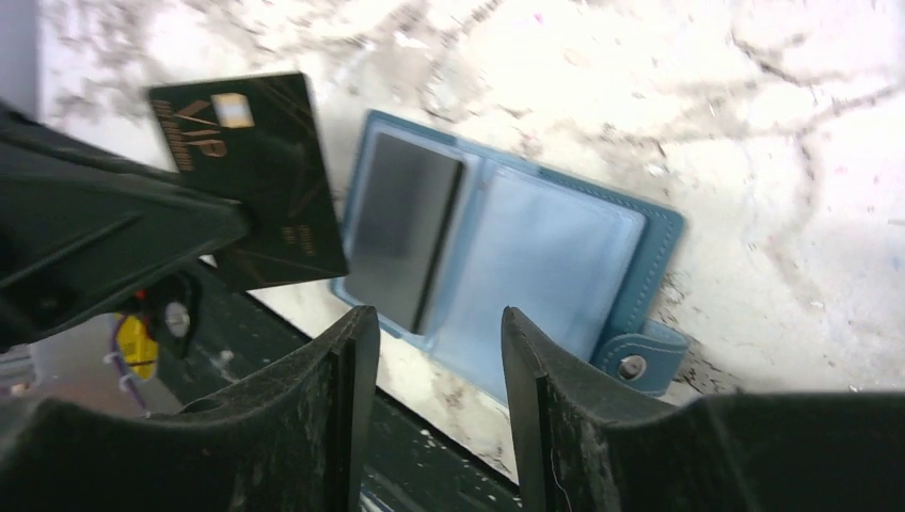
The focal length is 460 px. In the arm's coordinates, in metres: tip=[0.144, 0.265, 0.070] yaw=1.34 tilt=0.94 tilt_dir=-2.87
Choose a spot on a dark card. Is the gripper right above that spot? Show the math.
Dark card: at (237, 123)
Going straight down, the gripper lands at: (512, 294)
Gap right in the image ≈ -0.067 m
Gap up in the image ≈ 0.065 m
Image right, in the arm's axes = (cos(yaw), sin(yaw)) = (cos(1.34), sin(1.34)) = (0.229, 0.973)
Image up, in the arm's axes = (-sin(yaw), cos(yaw)) = (-0.973, 0.229)
Move = gap right * image right + gap up * image up = -0.067 * (0.229, 0.973) + 0.065 * (-0.973, 0.229) = (-0.079, -0.050) m
New position = tip + move = (0.144, 0.265) + (-0.079, -0.050) = (0.065, 0.215) m
Length of the move = sqrt((-0.079)^2 + (-0.050)^2) = 0.093 m
Lined up (within 0.02 m)? 0.093 >= 0.02, so no
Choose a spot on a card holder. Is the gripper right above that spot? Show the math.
Card holder: at (481, 234)
Going straight down, the gripper lands at: (512, 294)
Gap right in the image ≈ -0.015 m
Gap up in the image ≈ 0.025 m
Image right, in the arm's axes = (cos(yaw), sin(yaw)) = (cos(1.34), sin(1.34)) = (0.229, 0.973)
Image up, in the arm's axes = (-sin(yaw), cos(yaw)) = (-0.973, 0.229)
Move = gap right * image right + gap up * image up = -0.015 * (0.229, 0.973) + 0.025 * (-0.973, 0.229) = (-0.028, -0.009) m
New position = tip + move = (0.144, 0.265) + (-0.028, -0.009) = (0.116, 0.256) m
Length of the move = sqrt((-0.028)^2 + (-0.009)^2) = 0.029 m
Lined up (within 0.02 m)? 0.029 >= 0.02, so no
